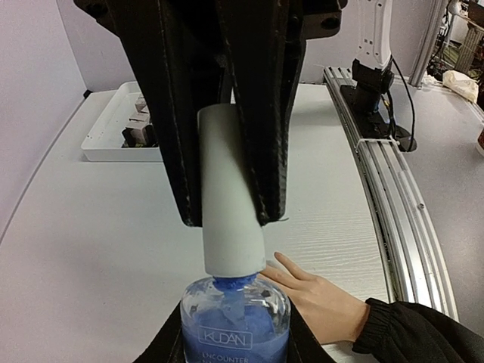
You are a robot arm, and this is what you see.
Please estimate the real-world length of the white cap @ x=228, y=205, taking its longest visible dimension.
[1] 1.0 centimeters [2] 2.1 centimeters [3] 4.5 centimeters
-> [3]
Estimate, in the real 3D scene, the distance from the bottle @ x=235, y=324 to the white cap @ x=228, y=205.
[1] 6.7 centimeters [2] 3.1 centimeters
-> [2]
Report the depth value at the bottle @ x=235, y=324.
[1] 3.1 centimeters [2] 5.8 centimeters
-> [2]
